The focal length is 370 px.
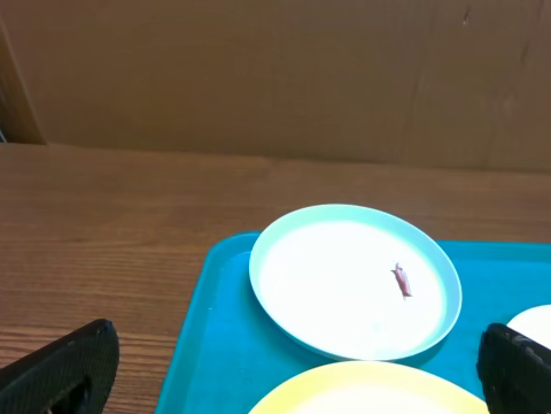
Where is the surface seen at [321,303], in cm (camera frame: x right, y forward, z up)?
(4.1, 32.3, -8.4)

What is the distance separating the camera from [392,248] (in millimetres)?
371

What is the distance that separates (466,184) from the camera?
53.9 centimetres

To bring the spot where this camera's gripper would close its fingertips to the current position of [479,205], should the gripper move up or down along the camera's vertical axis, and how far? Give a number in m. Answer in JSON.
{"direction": "up", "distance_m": 0.036}

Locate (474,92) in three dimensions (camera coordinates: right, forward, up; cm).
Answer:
(29.7, 53.5, 17.0)

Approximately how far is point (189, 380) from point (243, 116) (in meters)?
0.43

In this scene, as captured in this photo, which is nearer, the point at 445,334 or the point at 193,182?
the point at 445,334

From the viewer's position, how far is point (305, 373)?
24.1cm

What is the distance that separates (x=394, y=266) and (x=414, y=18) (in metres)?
0.35

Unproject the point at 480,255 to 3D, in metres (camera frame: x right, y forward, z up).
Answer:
(0.219, 0.382, -0.052)

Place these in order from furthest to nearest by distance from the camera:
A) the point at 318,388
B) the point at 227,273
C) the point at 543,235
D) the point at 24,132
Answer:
the point at 24,132, the point at 543,235, the point at 227,273, the point at 318,388

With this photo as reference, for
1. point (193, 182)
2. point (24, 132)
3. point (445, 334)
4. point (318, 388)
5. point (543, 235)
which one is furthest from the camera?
point (24, 132)

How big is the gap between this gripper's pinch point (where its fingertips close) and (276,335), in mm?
215

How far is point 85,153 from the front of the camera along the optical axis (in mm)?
617

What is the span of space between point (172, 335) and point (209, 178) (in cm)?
27.9

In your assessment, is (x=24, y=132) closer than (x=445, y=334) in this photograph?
No

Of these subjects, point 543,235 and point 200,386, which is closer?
point 200,386

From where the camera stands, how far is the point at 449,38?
498 mm

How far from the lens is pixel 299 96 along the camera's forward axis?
0.57 meters

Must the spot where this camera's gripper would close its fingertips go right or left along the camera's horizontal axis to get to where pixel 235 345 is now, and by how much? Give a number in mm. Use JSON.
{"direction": "left", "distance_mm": 36}

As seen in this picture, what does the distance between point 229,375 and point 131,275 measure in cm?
15.2

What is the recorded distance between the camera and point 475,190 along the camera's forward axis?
525 millimetres

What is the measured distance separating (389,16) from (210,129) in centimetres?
31.8

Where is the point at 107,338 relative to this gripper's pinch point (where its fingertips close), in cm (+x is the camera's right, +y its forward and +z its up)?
(-4.6, -0.2, 0.2)

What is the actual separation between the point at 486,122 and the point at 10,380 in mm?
638

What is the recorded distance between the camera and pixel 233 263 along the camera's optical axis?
0.38 meters

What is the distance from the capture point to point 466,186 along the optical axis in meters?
0.54
